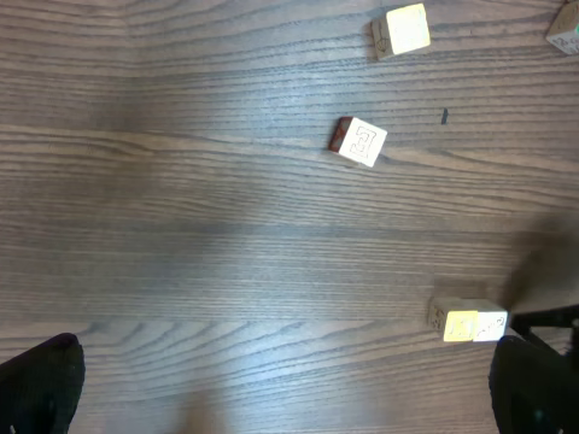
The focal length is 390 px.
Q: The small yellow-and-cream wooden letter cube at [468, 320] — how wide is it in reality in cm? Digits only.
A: 3.7
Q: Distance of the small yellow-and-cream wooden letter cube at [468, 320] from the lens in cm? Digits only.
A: 35.2
